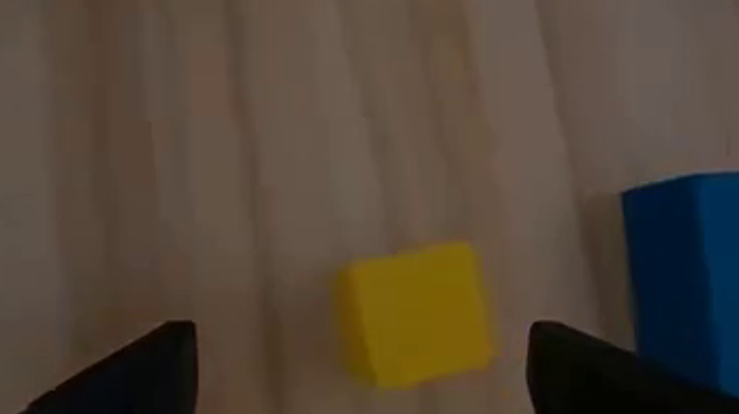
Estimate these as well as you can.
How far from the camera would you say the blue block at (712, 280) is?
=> The camera is 177 millimeters from the blue block at (712, 280).
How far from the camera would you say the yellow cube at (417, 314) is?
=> The camera is 154 millimeters from the yellow cube at (417, 314).
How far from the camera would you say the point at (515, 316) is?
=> The camera is 191 millimeters from the point at (515, 316).
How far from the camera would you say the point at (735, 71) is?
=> The camera is 222 millimeters from the point at (735, 71).
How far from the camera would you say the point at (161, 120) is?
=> The camera is 174 millimeters from the point at (161, 120).
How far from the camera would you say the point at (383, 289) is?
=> The camera is 153 millimeters from the point at (383, 289).
